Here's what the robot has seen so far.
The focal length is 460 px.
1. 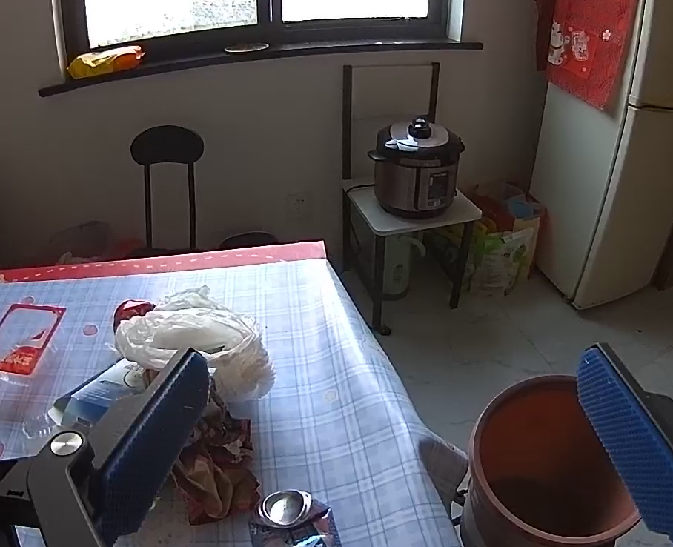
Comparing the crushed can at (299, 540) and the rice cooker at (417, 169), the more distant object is the rice cooker.
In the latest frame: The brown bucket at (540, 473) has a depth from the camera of 0.63 meters.
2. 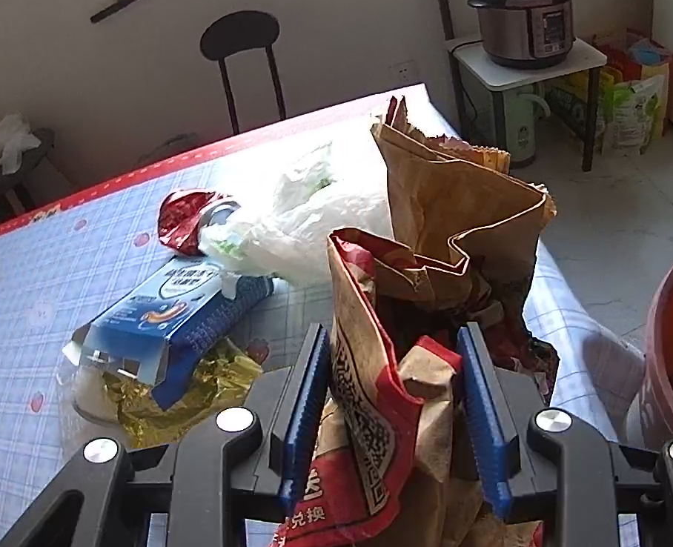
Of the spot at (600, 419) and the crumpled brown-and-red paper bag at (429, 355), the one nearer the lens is the crumpled brown-and-red paper bag at (429, 355).
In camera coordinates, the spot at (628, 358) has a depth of 0.29 meters.
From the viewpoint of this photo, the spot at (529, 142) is 1.39 meters away.
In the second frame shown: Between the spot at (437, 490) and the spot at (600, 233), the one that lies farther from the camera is the spot at (600, 233).
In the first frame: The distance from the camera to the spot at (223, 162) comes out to 1.54 meters.
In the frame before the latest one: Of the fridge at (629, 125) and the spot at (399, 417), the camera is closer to the spot at (399, 417).
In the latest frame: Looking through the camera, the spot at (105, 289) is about 0.52 meters away.
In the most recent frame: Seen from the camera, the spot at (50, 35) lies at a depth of 1.10 meters.
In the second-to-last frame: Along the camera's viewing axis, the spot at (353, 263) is 1.88 meters out.
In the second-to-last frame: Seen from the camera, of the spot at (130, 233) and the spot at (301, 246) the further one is the spot at (130, 233).
